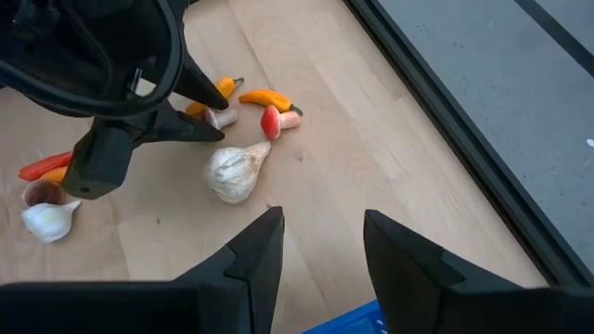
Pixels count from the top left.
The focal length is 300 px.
> Are the jaws nearer the blue basket at pixel (x=362, y=321) or the small red-capped mushroom at pixel (x=275, y=121)?
blue basket
